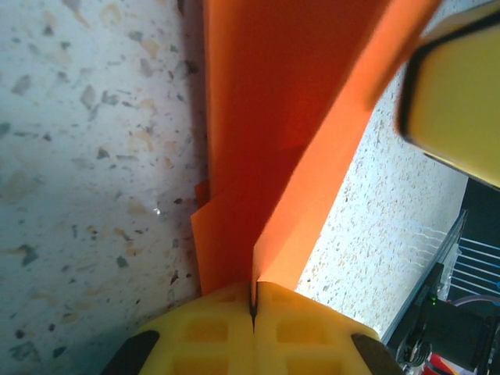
- How far do the arm's fingertips sit from the thin bright orange paper sheet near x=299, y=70 in millimeters? A rough figure will do. Number only.
= 66
